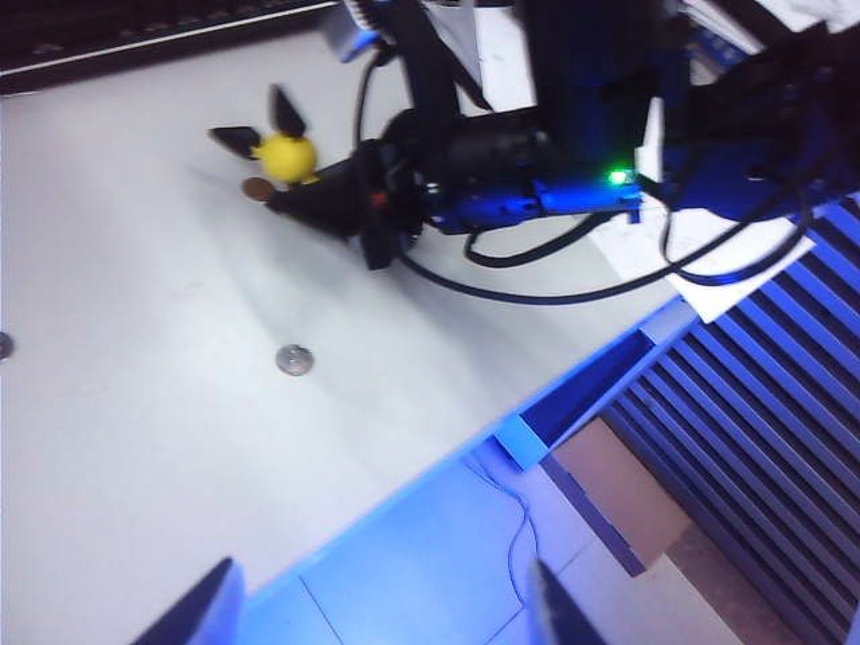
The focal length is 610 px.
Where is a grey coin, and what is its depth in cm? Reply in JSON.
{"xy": [293, 358], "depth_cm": 31.5}
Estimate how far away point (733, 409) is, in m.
1.13
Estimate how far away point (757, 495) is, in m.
1.17
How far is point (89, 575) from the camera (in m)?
0.23
